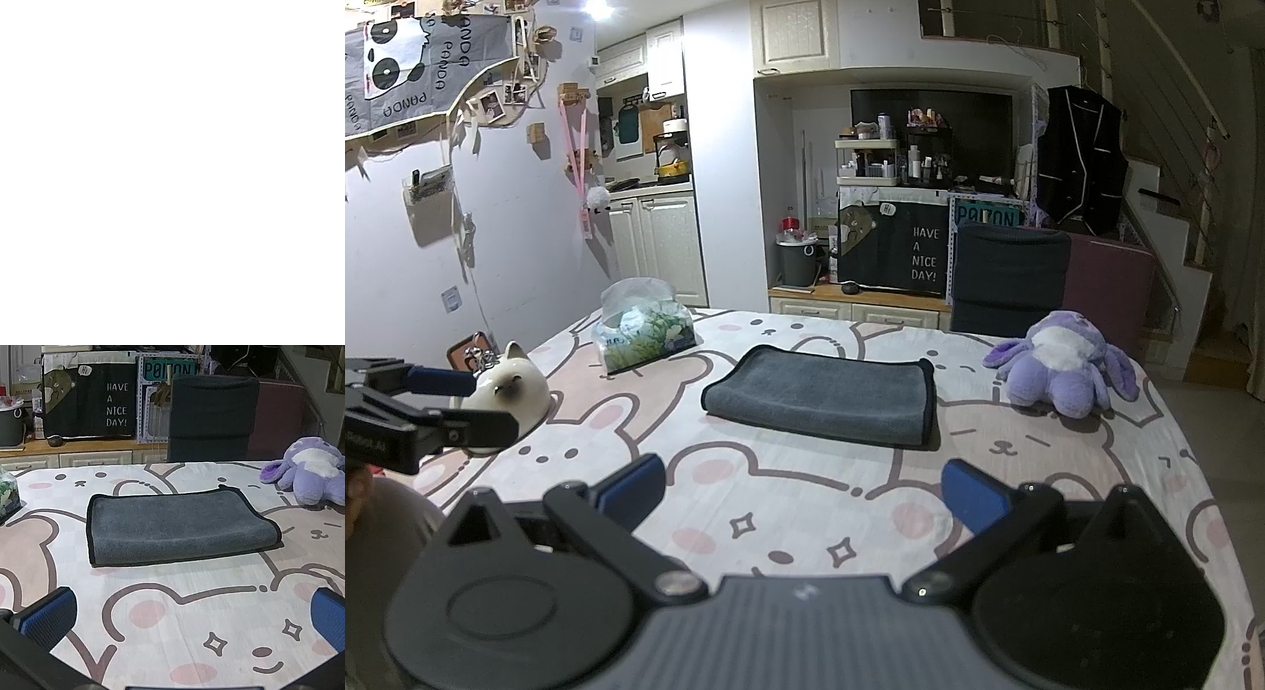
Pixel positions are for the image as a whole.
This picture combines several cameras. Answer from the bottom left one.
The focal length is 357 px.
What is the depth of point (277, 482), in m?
0.806
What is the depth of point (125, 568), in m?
0.504
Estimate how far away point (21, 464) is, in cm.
218.1
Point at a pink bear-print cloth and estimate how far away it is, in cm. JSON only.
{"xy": [222, 617], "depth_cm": 44.2}
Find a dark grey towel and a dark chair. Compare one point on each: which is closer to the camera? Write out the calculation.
Dark grey towel: pixel (178, 525), depth ≈ 59.8 cm
Dark chair: pixel (211, 417), depth ≈ 145.8 cm
Comparison: 59.8 < 145.8
Answer: dark grey towel
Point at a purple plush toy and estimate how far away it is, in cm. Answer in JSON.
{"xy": [315, 474], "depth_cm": 70.9}
